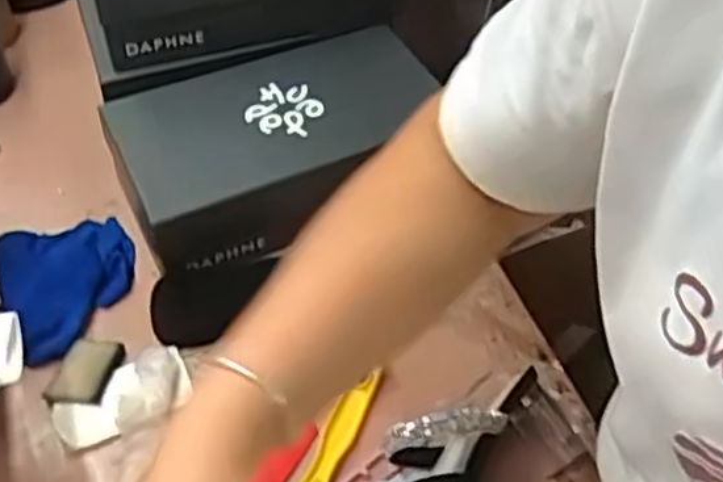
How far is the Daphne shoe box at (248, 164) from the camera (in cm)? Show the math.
Endpoints: (117, 175), (437, 86)
Real span ~ 31.2 cm
Apparent span = sqrt((437 - 117)**2 + (175 - 86)**2) = 332 px
Focal length ~ 860 px
Distance = focal length * real span / apparent span = 860 * 31.2 / 332 = 80.8 cm
